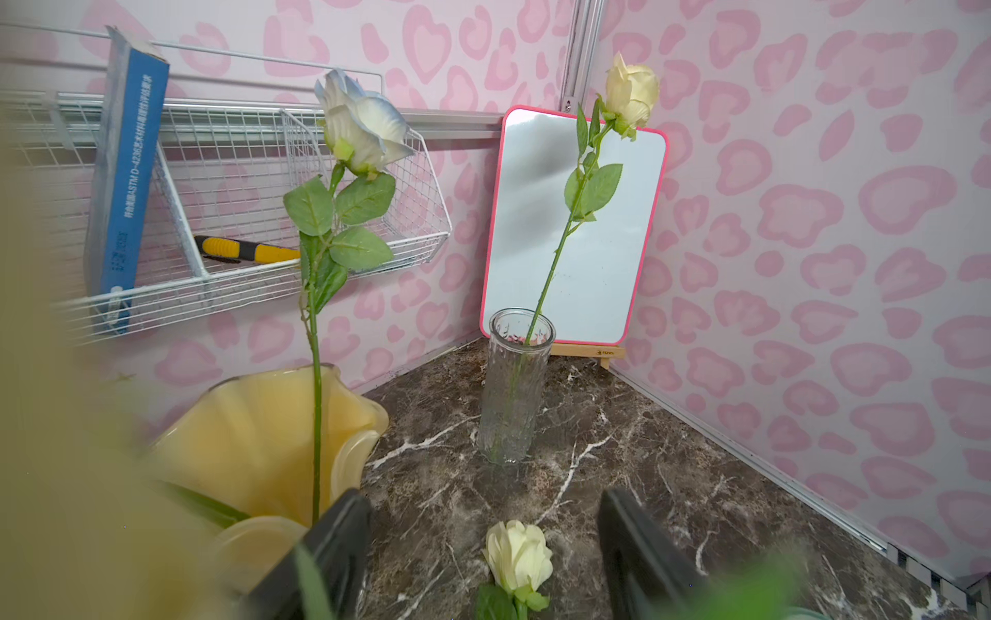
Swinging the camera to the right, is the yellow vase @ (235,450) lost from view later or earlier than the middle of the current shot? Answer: earlier
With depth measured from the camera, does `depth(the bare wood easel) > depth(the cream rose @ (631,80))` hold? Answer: yes
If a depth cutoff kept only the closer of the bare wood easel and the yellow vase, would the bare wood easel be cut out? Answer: yes
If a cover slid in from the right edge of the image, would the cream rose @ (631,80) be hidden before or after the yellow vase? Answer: before
